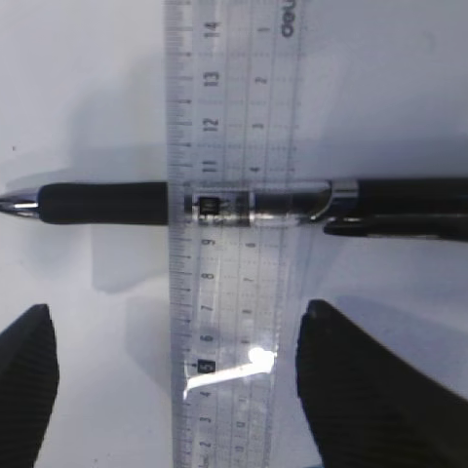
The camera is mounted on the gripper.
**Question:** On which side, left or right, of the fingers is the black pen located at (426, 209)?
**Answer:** right

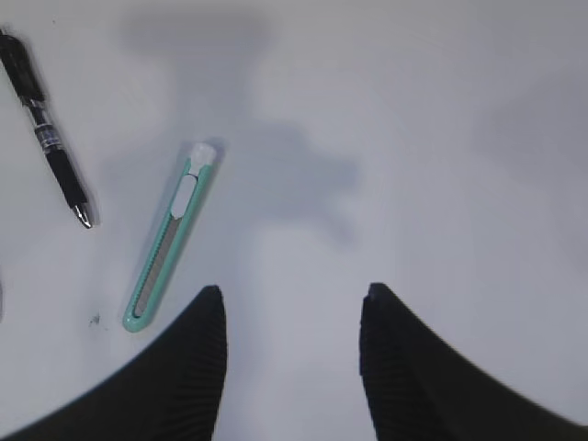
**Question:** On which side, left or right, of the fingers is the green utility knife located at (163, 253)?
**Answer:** left

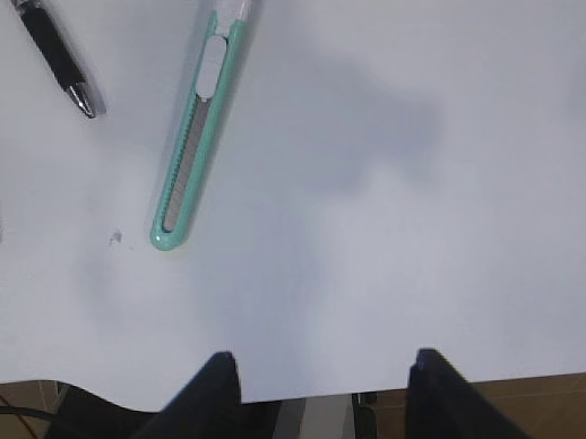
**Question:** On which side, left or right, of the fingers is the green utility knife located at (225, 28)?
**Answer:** left

